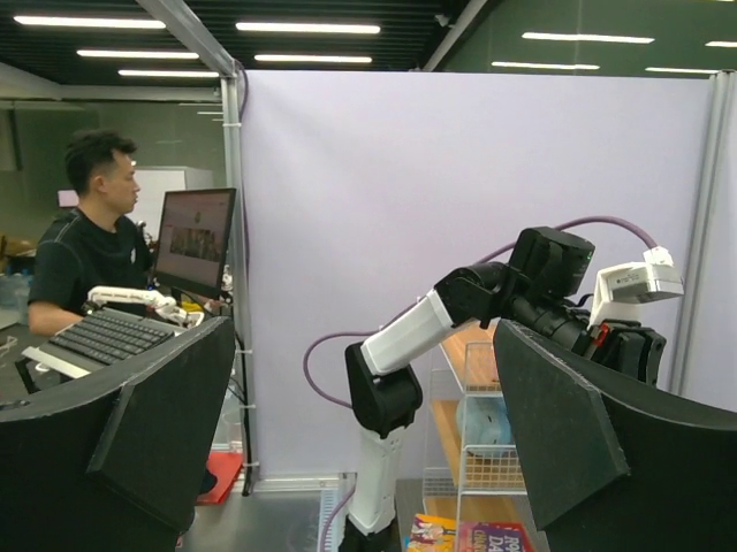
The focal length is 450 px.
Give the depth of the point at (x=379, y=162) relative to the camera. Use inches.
Maybe 37.0 inches.
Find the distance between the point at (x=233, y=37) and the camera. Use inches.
It's about 158.3 inches away.
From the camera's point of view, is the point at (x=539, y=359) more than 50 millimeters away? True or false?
True.
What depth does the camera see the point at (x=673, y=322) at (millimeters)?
I'd say 1042 millimeters.
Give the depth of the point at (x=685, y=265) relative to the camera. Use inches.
Maybe 40.0 inches.
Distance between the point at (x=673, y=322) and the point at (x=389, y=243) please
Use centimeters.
69.2 centimeters
